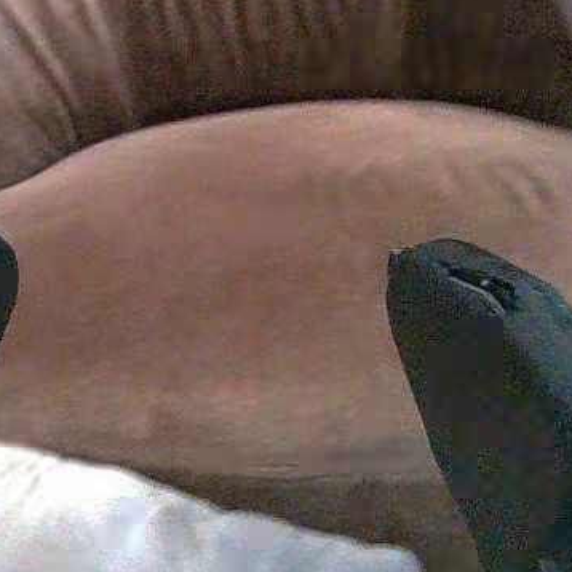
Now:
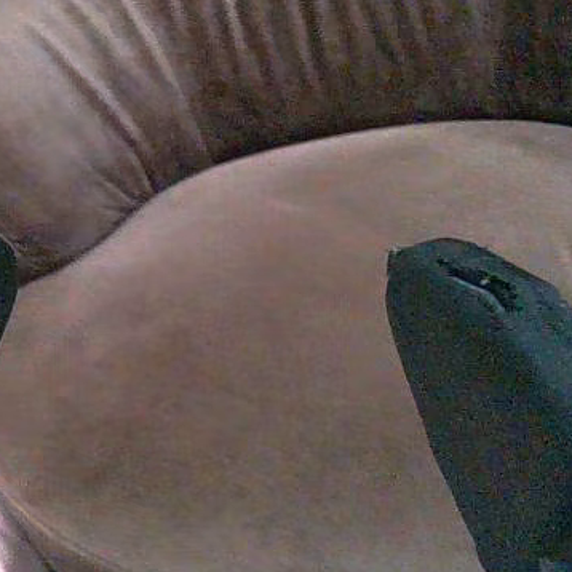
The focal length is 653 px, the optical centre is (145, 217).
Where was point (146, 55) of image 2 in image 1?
[82, 11]
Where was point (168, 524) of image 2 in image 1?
[44, 366]
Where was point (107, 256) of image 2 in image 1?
[23, 184]
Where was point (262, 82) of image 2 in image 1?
[190, 50]
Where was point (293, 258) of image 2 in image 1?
[198, 175]
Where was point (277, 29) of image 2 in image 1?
[207, 1]
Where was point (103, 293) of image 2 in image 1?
[13, 204]
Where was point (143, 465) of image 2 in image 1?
[26, 321]
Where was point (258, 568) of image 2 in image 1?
[126, 395]
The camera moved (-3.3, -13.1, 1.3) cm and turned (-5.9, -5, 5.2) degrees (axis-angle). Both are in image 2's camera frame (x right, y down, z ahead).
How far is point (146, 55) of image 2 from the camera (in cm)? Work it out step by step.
In image 1: (82, 11)
Lens distortion: small
With the camera's turn undone = (82, 11) rotated by (5.9, 5, -5.2) degrees = (116, -60)
Parallax in y = -60 - 55 = -115 px
Pixels from centre = -60 - 217 = -277 px
Depth = (focal length * move down - pixels from centre * move ahead) / parallax = (653 * (-13.1) - (-277) * 1.3) / (-115) = (-8554.3 - (-360.1)) / (-115) = -8194.2 / (-115) = 71.3 cm
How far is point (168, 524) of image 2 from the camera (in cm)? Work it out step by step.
In image 1: (44, 366)
Lens distortion: small
With the camera's turn undone = (44, 366) rotated by (5.9, 5, -5.2) degrees = (113, 301)
Parallax in y = 301 - 524 = -223 px
Pixels from centre = 301 - 217 = 84 px
Depth = (focal length * move down - pixels from centre * move ahead) / parallax = (653 * (-13.1) - 84 * 1.3) / (-223) = (-8554.3 - 109.2) / (-223) = -8663.5 / (-223) = 38.8 cm
